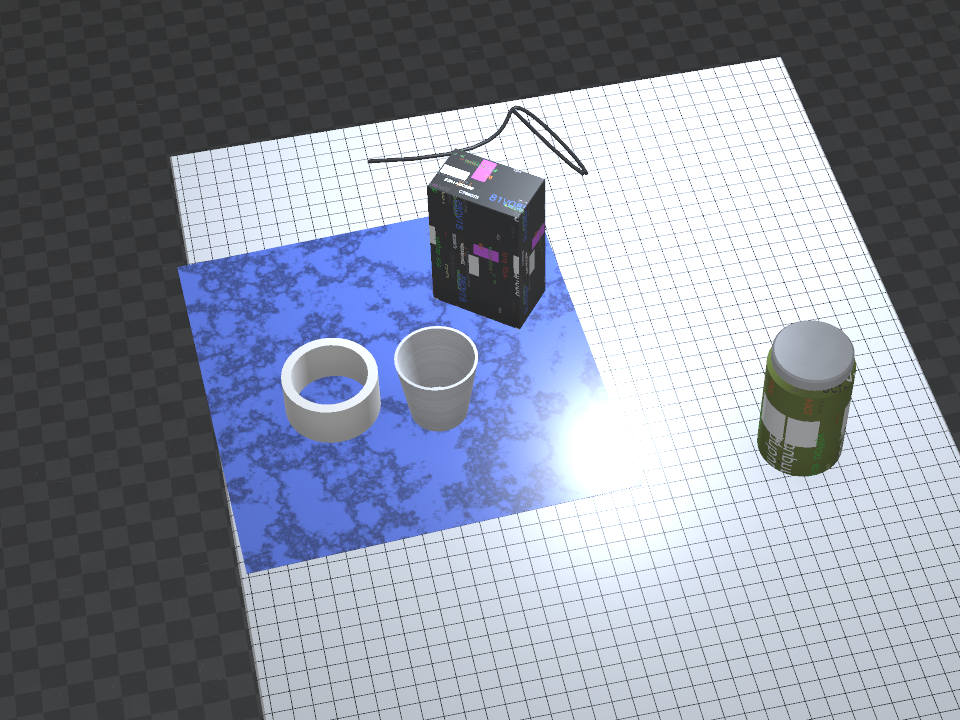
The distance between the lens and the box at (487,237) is 2.1 m.
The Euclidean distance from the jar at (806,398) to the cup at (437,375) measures 0.4 m.
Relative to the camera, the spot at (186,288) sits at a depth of 2.2 m.
